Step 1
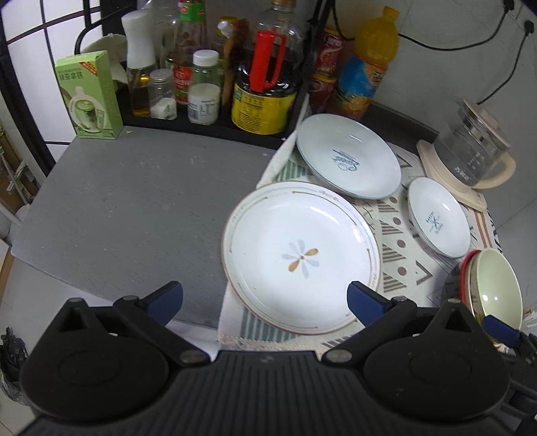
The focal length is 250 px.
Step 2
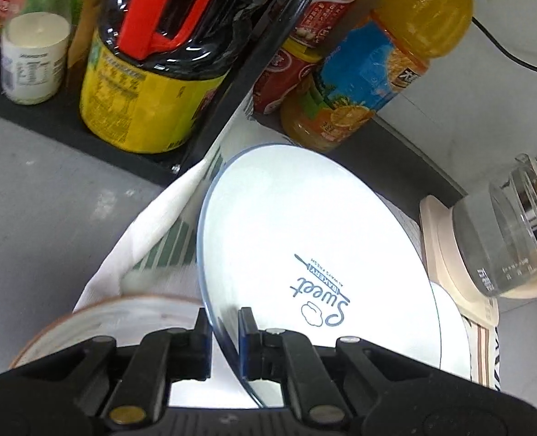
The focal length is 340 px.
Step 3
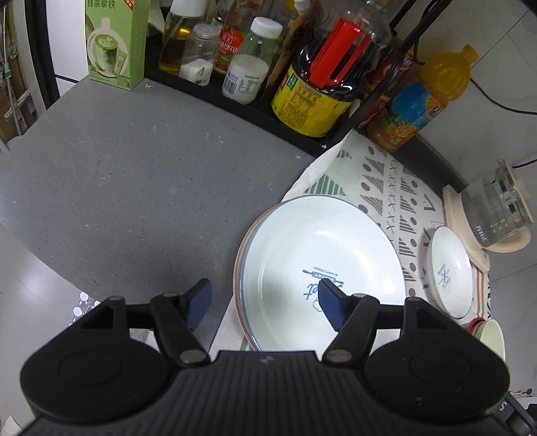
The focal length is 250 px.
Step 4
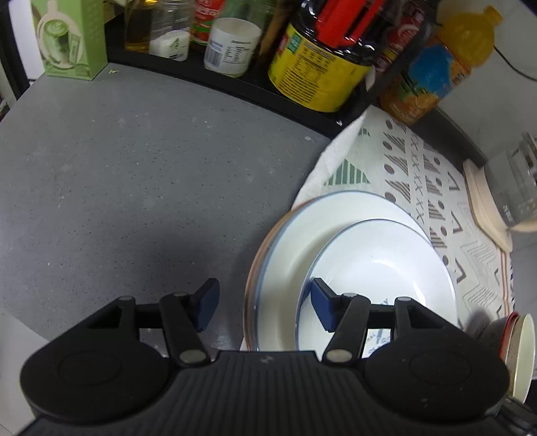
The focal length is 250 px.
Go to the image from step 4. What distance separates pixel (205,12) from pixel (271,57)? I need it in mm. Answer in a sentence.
It's about 96 mm.
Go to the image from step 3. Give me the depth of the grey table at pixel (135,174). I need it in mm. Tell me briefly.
Roughly 248 mm from the viewpoint.
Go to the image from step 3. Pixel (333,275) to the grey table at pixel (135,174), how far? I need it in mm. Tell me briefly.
Around 251 mm, point to point.
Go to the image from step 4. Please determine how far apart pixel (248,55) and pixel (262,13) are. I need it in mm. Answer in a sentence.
That's roughly 52 mm.
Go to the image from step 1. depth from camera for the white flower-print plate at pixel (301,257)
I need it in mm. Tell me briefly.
308 mm.
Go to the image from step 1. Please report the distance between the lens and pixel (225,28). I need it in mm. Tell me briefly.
Somewhere near 273 mm.
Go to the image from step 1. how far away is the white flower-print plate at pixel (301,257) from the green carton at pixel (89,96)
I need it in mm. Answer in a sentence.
The distance is about 400 mm.
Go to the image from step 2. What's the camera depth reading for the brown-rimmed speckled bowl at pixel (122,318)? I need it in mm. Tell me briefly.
Depth: 172 mm.
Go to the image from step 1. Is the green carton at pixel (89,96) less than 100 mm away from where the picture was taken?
No
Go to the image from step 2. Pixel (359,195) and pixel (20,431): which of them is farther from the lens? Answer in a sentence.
That would be pixel (359,195).
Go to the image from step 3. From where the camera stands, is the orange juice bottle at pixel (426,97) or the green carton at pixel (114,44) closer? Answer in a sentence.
Pretty sure it's the green carton.
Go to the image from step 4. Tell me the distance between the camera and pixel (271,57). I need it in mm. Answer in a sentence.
That's 241 mm.
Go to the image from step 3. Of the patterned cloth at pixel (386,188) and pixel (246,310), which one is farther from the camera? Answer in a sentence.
My answer is the patterned cloth at pixel (386,188).
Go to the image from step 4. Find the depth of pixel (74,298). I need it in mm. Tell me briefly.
141 mm, roughly.
